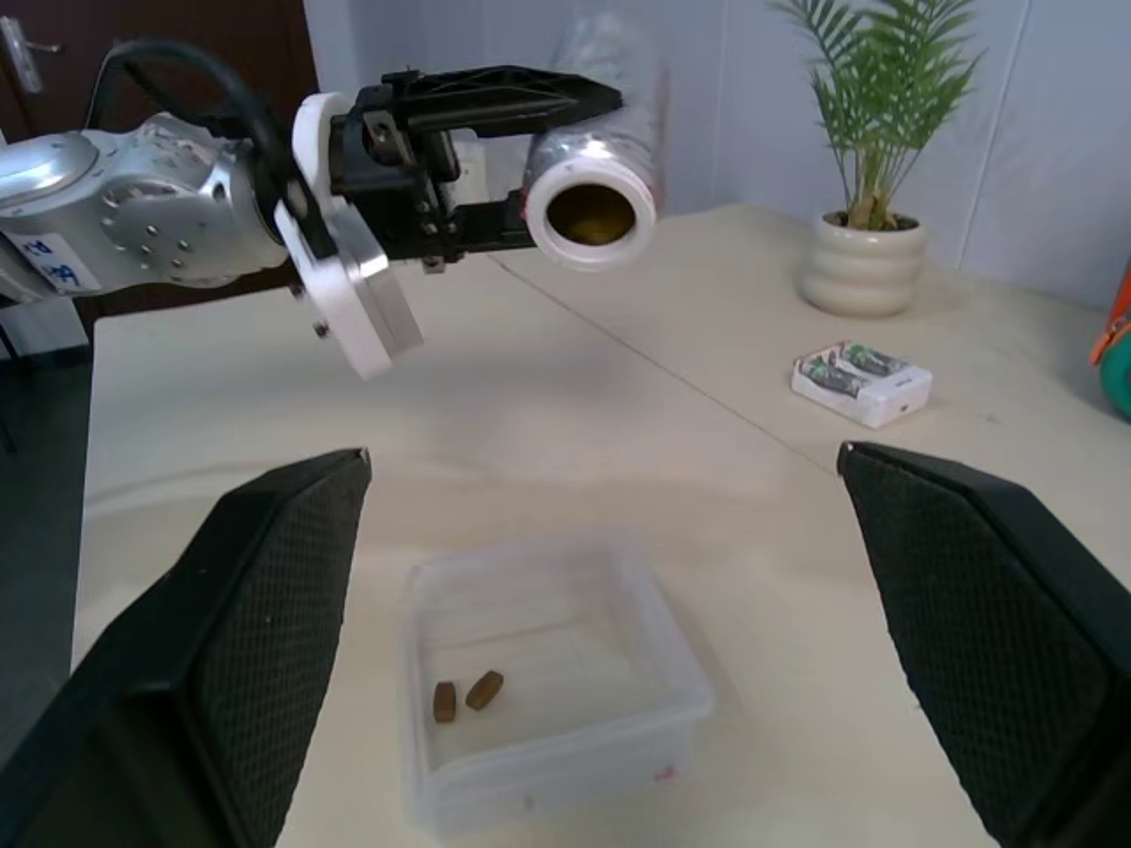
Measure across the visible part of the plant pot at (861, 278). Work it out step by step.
True span ≈ 7.6 cm
Opposite edges: (860, 316), (864, 233)
Span in pixels = √((864 − 860)² + (316 − 233)²) = 83 px
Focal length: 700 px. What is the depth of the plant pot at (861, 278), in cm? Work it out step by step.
Depth = focal length × true span / span in pixels = 700 × 7.6 / 83 = 64.1 cm
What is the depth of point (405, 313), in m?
0.267
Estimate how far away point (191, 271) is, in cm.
29.6
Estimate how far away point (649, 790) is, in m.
0.255
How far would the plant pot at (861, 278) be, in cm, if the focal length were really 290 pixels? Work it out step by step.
Depth = focal length × true span / span in pixels = 290 × 7.6 / 83 = 26.6 cm
